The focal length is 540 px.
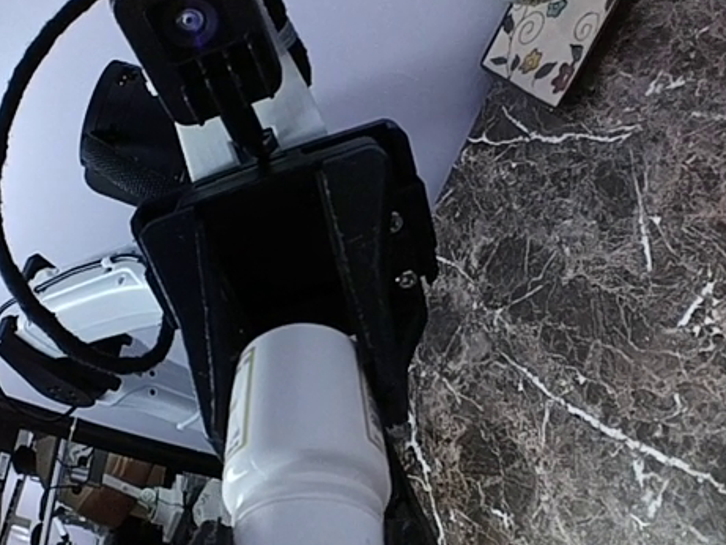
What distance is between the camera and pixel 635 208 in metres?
0.410

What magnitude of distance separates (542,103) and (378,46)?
0.242 m

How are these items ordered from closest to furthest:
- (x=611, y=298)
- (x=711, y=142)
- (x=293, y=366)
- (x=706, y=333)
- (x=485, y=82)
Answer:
(x=293, y=366) → (x=706, y=333) → (x=711, y=142) → (x=611, y=298) → (x=485, y=82)

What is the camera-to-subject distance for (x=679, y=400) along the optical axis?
321mm

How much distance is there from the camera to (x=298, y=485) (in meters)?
0.087

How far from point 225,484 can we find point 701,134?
0.422m

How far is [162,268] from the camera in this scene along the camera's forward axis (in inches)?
5.77

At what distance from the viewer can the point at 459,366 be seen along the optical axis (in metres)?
0.563

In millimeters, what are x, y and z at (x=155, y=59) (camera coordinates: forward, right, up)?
(129, -55, 58)

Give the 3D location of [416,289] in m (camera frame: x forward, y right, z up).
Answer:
(0.178, 0.018, -0.005)

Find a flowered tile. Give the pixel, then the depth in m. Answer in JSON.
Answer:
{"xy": [570, 33], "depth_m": 0.528}

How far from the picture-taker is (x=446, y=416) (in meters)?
0.552

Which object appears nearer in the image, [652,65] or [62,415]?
[652,65]

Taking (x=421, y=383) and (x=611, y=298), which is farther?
(x=421, y=383)

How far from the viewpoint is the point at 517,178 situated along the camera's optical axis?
571 mm

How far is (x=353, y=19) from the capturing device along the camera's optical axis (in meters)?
0.646

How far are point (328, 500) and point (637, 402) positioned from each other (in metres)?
0.343

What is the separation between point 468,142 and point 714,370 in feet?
1.499
